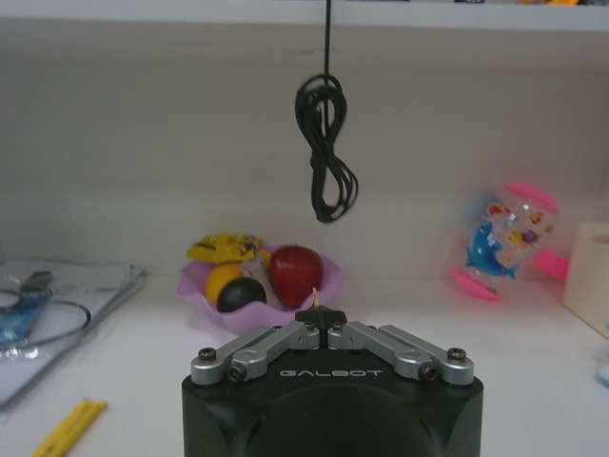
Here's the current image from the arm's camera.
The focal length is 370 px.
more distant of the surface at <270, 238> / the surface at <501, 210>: surface at <270, 238>
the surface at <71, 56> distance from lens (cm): 48.5
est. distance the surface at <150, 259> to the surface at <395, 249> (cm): 40.4
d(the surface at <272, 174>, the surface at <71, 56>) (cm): 30.7
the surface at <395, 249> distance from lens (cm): 61.3
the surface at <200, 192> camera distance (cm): 58.1
